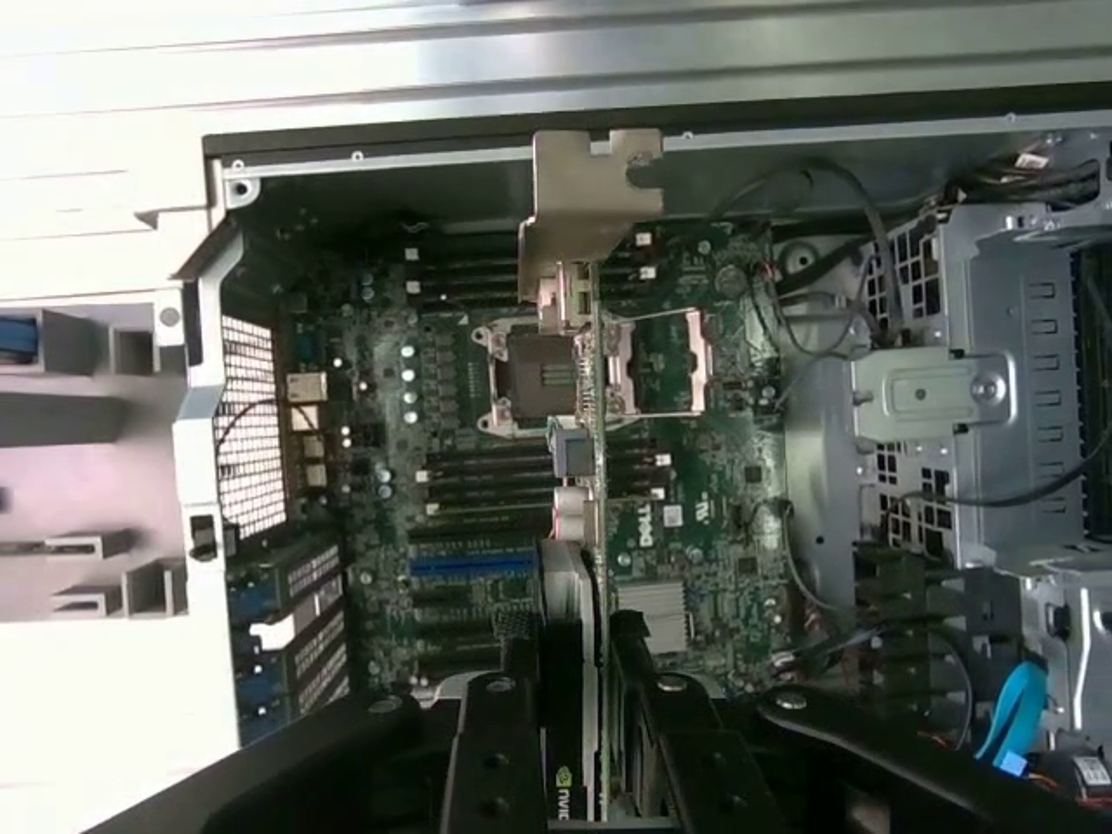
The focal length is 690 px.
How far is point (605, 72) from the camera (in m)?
0.452
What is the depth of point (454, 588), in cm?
43.6
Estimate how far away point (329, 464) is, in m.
0.426
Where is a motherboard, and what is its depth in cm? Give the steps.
Pixel: (449, 390)
Edges: (299, 465), (782, 455)
Apparent span = √((782 − 299)² + (465 − 455)²) = 483 px
Physical span ≈ 30.3 cm
Distance from the camera = focal length × physical span ÷ apparent span = 690 × 30.3 ÷ 483 = 43.3 cm
